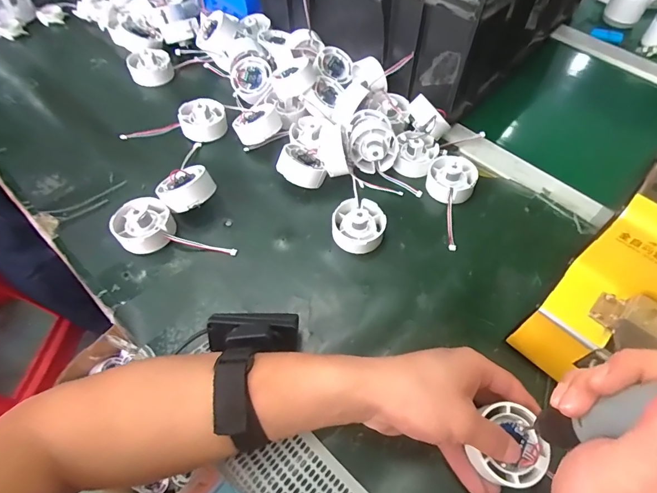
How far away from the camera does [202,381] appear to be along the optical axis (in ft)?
0.880

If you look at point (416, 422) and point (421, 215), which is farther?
point (421, 215)

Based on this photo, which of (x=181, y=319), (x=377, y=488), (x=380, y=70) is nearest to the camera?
(x=377, y=488)

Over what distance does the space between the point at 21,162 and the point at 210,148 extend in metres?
0.266

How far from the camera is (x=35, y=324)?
1269 mm

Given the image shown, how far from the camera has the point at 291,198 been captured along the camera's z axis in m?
0.441

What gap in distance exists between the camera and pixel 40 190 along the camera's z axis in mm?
462

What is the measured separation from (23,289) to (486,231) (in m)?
0.892

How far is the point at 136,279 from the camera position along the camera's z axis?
388mm

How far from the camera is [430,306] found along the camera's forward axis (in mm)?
368

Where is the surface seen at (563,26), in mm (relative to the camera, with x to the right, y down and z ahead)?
(400, -373, 639)

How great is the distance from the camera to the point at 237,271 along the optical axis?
15.55 inches

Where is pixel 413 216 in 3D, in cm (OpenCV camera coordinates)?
(9.5, -3.3, 43.0)

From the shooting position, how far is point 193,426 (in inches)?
10.09

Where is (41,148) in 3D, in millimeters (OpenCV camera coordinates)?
(-399, -137, 575)

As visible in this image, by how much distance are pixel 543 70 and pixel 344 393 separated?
0.763 m

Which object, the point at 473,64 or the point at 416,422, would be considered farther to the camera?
the point at 473,64

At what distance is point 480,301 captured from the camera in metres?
0.368

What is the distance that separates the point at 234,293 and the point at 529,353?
0.270 m

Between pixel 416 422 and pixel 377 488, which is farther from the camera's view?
pixel 377 488

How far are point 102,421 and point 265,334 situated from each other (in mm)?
117

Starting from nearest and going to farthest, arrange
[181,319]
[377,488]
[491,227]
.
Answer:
[377,488] → [181,319] → [491,227]

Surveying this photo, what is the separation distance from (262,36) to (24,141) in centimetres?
34.0
